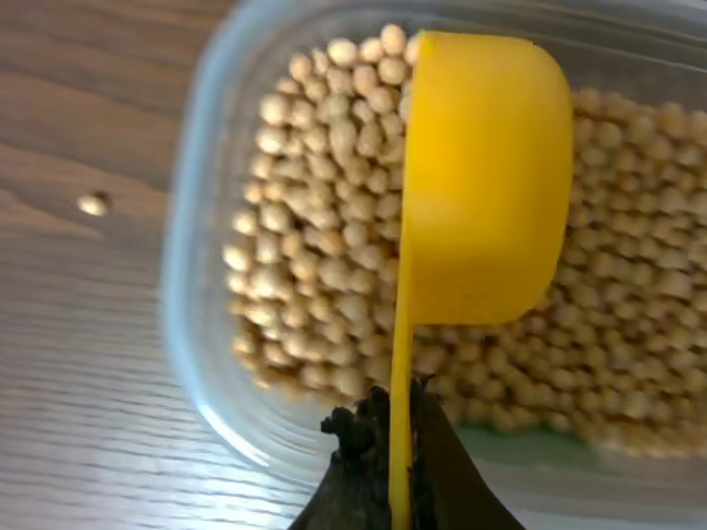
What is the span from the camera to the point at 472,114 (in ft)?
0.33

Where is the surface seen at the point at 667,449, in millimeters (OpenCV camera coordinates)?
(81, 48, 120)

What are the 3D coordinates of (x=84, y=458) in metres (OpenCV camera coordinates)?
(-0.098, 0.071, 0.183)

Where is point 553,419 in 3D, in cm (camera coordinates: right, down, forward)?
(5.4, 4.2, 12.8)

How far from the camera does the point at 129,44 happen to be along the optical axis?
0.572 feet

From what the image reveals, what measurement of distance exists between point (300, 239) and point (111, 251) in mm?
95

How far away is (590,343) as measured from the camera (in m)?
0.13

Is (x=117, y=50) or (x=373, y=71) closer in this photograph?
(x=373, y=71)

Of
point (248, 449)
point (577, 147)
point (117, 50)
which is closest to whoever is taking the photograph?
point (248, 449)

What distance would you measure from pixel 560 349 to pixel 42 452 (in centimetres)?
18.3

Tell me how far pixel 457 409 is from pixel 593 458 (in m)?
0.04

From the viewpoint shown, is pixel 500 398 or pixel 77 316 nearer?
pixel 500 398

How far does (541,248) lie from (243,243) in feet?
0.22

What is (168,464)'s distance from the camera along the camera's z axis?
0.18 metres

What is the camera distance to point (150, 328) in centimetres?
18.0

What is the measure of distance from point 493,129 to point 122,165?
13.5 cm

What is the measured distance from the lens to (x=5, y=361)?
0.18m

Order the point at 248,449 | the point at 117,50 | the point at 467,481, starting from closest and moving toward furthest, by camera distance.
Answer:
the point at 467,481 → the point at 248,449 → the point at 117,50

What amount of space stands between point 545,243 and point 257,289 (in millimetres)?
64

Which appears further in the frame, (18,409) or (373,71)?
(18,409)

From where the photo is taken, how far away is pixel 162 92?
0.17 meters

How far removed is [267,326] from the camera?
117 mm

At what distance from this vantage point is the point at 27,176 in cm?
17.8
